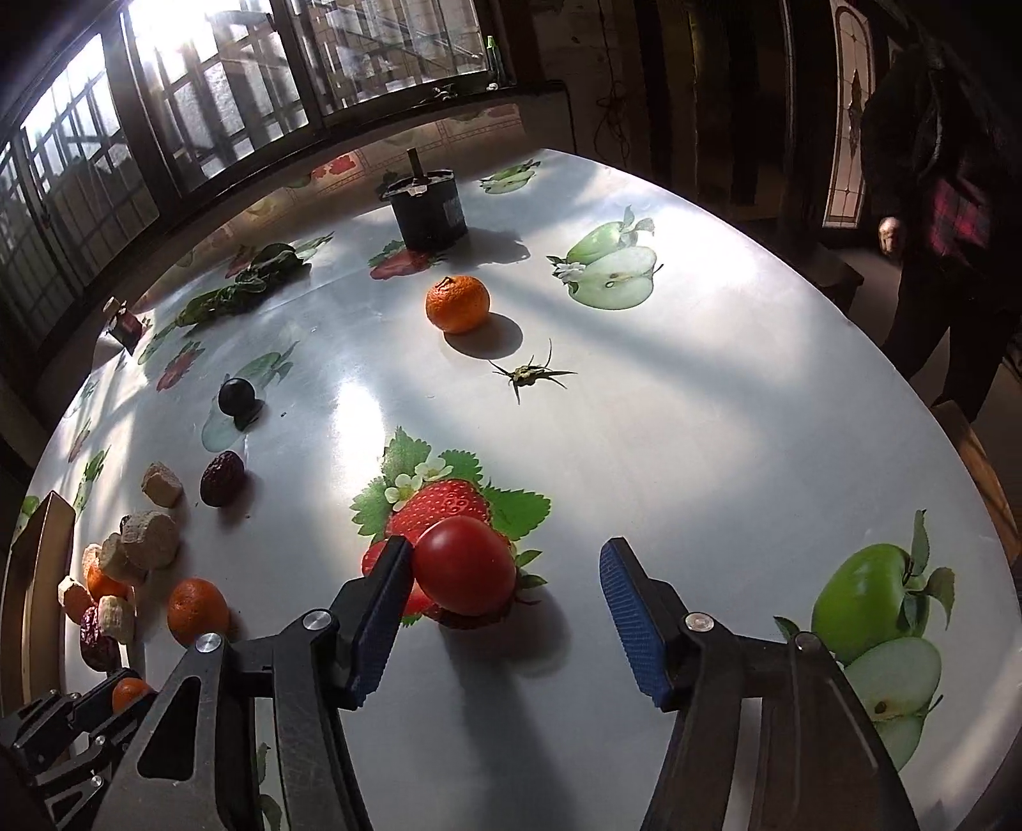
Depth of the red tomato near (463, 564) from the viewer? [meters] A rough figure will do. Roughly 0.11 m.
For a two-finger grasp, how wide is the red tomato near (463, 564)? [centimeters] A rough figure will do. Roughly 3 cm.
